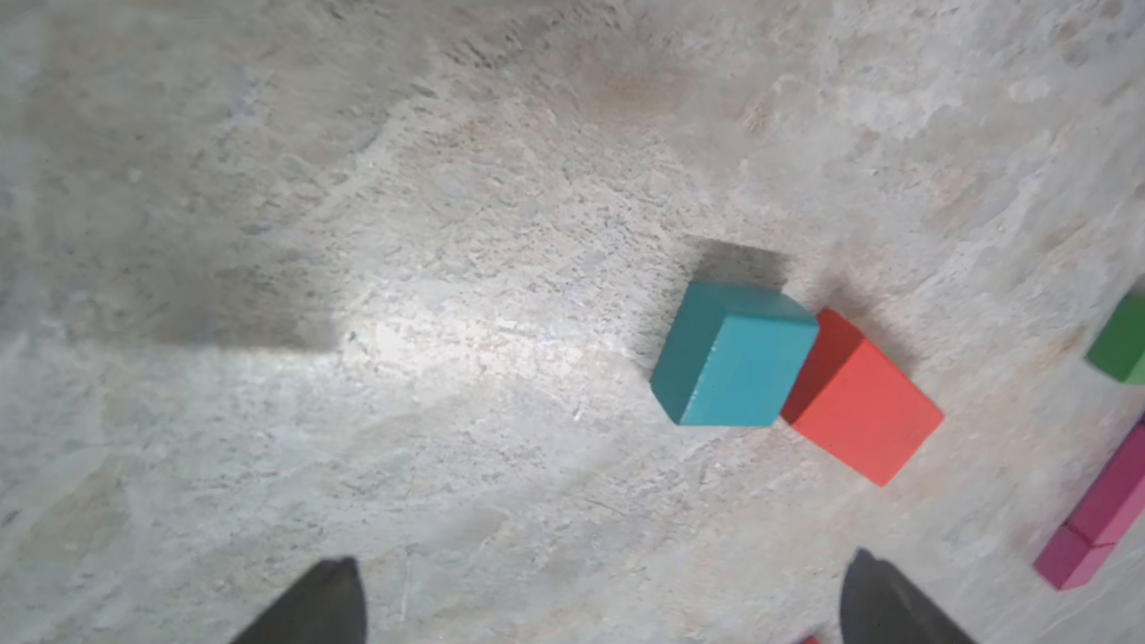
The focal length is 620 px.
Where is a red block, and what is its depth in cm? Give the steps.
Pixel: (854, 406)
Edge pixels: (815, 442), (888, 359)
Size in the image = √((888 − 815)² + (442 − 359)²) = 111 px
Physical size ≈ 2.8 cm
Depth = focal length × physical size ÷ size in the image = 620 × 2.8 ÷ 111 = 15.6 cm
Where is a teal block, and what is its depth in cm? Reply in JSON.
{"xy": [737, 345], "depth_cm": 13.6}
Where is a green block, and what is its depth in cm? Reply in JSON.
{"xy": [1143, 337], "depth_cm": 23.1}
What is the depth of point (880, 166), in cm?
15.3
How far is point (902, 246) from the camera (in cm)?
16.9
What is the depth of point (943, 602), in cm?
29.6
